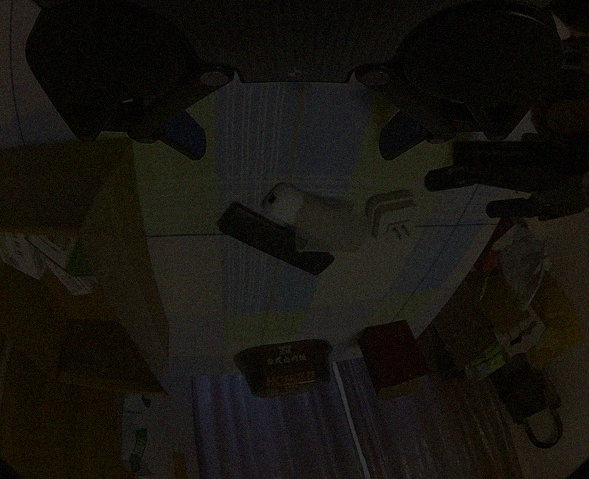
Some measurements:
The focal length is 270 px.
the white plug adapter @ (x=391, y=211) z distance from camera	30.6 centimetres
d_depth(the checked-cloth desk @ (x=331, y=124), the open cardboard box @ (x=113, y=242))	7.1 centimetres
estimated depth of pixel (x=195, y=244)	31.5 centimetres
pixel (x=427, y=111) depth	6.9 centimetres
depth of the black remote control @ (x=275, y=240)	31.7 centimetres
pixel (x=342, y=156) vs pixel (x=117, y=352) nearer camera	pixel (x=342, y=156)
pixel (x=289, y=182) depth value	28.6 centimetres
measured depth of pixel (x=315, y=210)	28.8 centimetres
